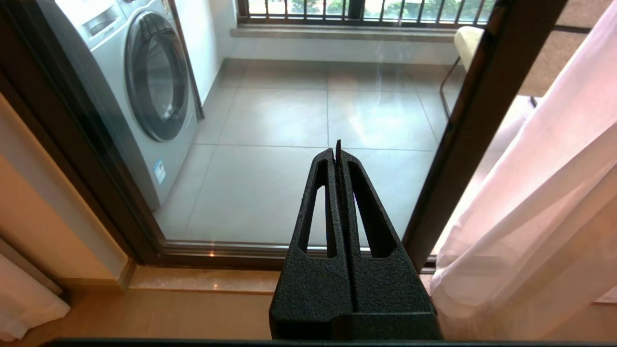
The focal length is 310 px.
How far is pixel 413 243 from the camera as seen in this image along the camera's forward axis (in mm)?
1042

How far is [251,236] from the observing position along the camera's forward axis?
3.681ft

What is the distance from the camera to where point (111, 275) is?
40.23 inches

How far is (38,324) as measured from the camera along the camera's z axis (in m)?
0.970

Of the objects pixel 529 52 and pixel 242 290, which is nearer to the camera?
pixel 529 52

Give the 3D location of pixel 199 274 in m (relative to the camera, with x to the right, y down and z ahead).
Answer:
(-0.402, 0.351, 1.160)

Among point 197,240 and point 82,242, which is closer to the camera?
point 82,242

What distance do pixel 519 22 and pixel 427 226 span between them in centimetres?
61.3

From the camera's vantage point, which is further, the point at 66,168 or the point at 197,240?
the point at 197,240

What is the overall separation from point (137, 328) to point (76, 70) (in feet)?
2.744

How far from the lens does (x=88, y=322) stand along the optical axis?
1059mm

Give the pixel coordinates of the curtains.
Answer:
(530, 217)

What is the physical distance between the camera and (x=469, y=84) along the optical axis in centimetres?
60.9

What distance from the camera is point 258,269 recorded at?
3.844 feet

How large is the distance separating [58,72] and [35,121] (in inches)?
4.73

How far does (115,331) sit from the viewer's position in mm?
1030

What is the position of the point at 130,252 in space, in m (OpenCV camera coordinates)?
(-0.612, 0.251, 1.080)

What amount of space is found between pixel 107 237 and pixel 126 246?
0.071 metres
